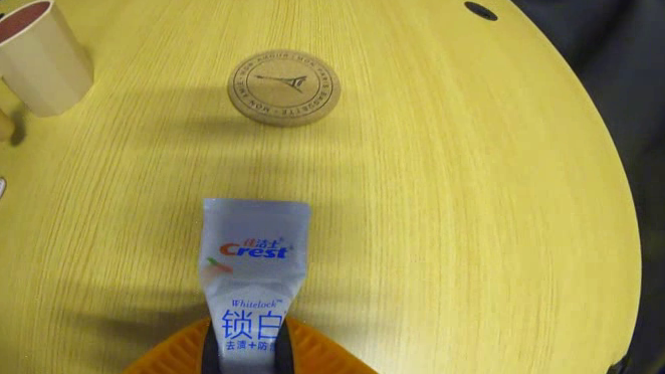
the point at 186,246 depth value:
18.1 cm
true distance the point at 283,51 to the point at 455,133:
17.6 cm
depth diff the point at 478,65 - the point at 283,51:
4.8 cm
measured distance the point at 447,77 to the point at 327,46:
12.7 cm
